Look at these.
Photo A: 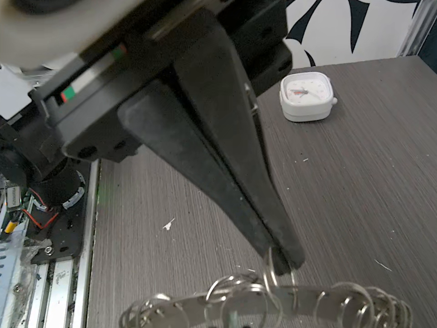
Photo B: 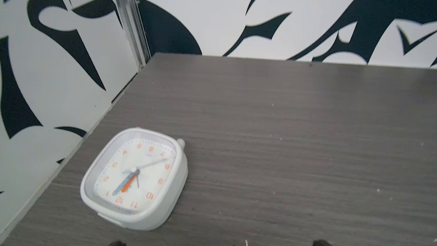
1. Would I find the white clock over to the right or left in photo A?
right
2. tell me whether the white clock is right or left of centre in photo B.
left
